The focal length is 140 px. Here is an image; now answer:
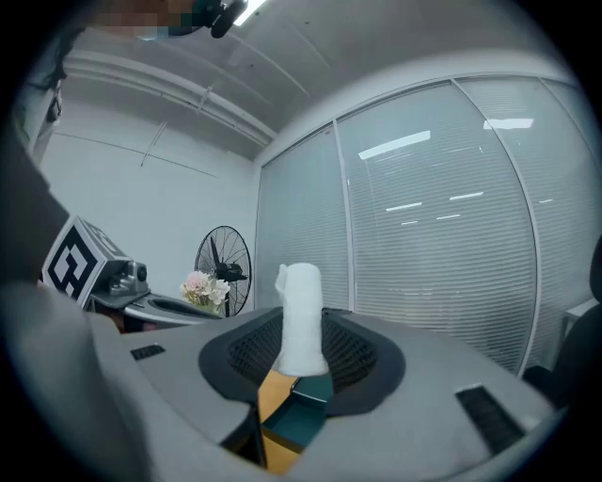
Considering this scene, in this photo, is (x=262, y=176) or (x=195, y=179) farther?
(x=262, y=176)

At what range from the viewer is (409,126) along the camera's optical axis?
67.4cm

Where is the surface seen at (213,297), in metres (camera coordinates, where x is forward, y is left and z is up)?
(0.343, 0.245, -0.165)

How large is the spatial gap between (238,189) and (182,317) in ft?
6.375

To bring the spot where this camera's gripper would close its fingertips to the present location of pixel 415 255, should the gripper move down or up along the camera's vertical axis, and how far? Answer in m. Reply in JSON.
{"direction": "down", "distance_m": 0.035}

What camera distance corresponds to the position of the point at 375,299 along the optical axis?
726mm

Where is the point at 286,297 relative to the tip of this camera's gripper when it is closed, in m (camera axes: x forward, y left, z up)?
(0.003, 0.005, 0.005)

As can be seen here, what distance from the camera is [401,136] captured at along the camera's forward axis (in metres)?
0.716

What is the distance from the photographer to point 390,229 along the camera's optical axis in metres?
0.733

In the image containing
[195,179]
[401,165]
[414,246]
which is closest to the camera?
[414,246]

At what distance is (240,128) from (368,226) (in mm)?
1958

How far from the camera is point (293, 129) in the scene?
1521 mm

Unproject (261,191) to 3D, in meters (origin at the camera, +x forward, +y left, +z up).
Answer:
(1.729, 0.511, 0.607)

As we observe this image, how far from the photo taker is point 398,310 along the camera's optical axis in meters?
0.636

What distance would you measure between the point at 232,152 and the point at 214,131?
0.445m

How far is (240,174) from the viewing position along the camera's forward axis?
70.95 inches

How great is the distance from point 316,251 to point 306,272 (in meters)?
0.928

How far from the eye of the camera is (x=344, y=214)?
930mm

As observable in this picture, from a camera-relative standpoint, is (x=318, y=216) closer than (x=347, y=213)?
No

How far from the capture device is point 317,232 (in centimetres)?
106.0

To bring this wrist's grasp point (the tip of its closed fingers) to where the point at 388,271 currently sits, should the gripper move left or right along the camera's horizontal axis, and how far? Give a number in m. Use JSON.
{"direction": "right", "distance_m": 0.494}

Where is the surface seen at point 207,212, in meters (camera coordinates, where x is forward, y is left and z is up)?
(1.428, 1.061, 0.303)

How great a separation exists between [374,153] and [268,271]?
1.366m

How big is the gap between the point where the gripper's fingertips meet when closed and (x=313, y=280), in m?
0.028

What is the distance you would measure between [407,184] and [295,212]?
2.881ft

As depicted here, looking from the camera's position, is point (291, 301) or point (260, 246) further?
point (260, 246)

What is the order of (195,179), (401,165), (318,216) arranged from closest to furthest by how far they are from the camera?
1. (401,165)
2. (318,216)
3. (195,179)
